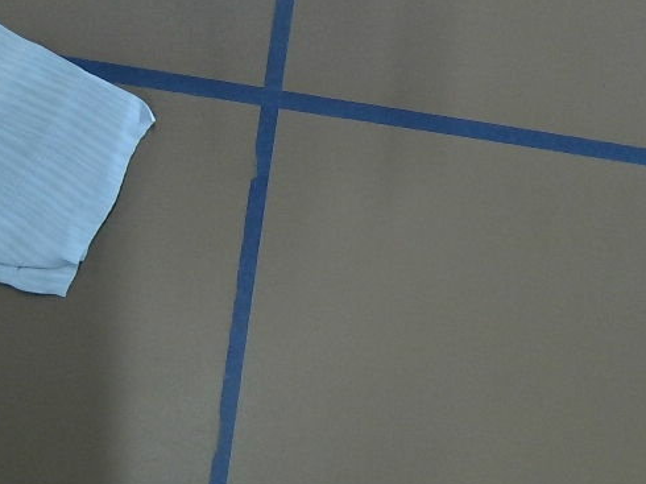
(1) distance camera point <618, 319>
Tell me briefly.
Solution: Approximately 37.8 centimeters.
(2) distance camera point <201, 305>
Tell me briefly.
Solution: Approximately 33.7 centimeters.
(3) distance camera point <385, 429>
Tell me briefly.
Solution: Approximately 36.0 centimeters.
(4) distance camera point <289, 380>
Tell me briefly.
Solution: Approximately 34.9 centimeters.
